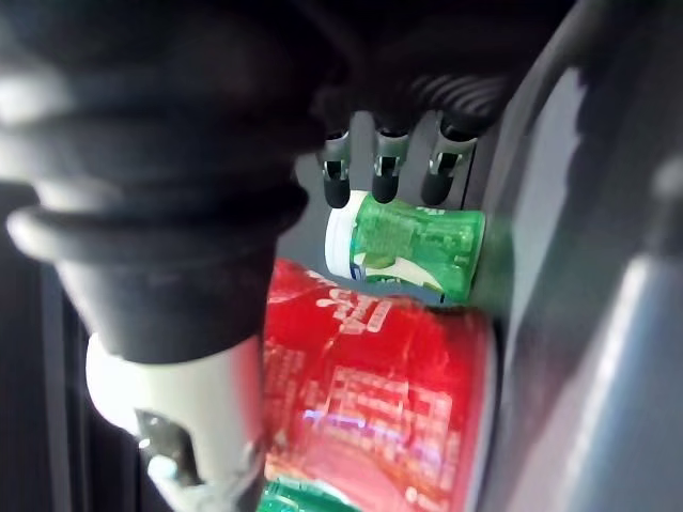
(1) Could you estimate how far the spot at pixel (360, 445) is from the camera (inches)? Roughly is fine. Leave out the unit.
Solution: 4
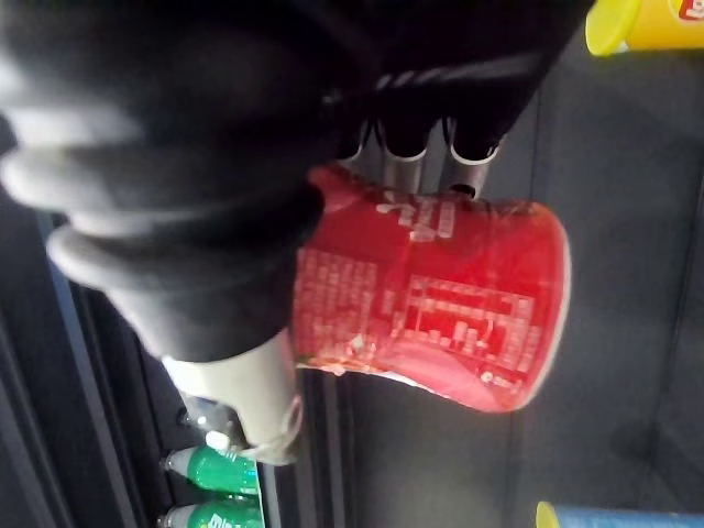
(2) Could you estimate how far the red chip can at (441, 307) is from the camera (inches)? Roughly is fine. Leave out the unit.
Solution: 3
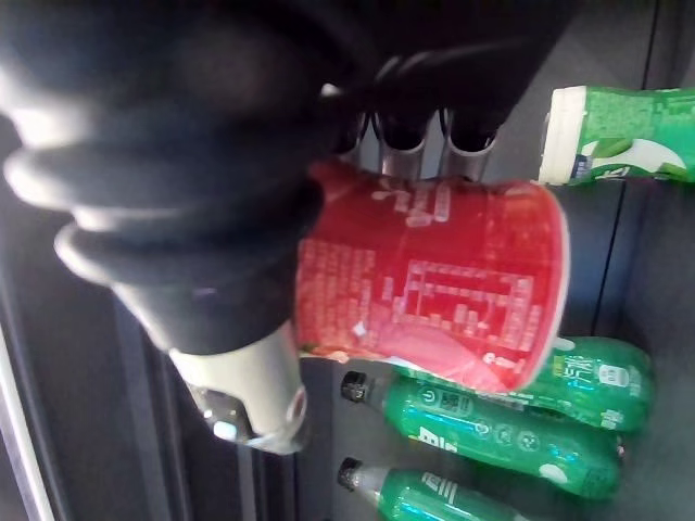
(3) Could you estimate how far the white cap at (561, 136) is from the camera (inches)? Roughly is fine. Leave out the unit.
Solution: 7
